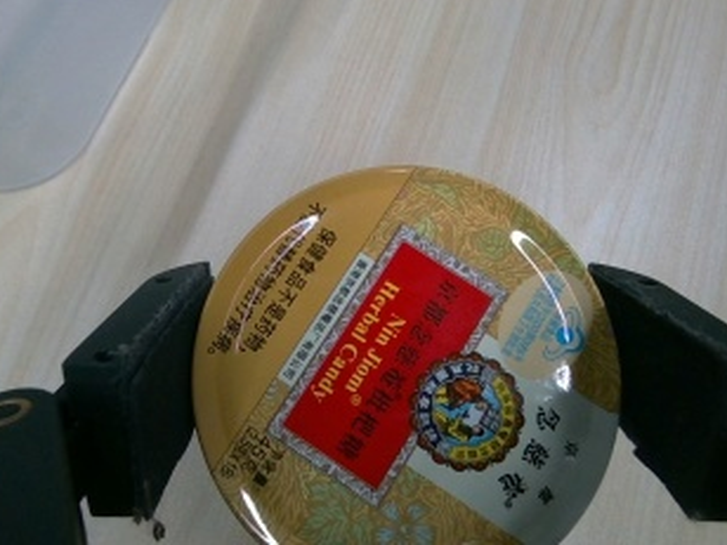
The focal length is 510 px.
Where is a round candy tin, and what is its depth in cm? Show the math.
Location: (409, 366)
Edge pixels: (197, 355), (614, 355)
Size in the image = 614 - 197 = 417 px
Real size ≈ 6.5 cm
Distance = focal length * real size / size in the image = 510 * 6.5 / 417 = 7.9 cm
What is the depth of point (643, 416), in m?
0.081
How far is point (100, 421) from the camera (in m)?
0.065
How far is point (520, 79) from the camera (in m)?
0.182
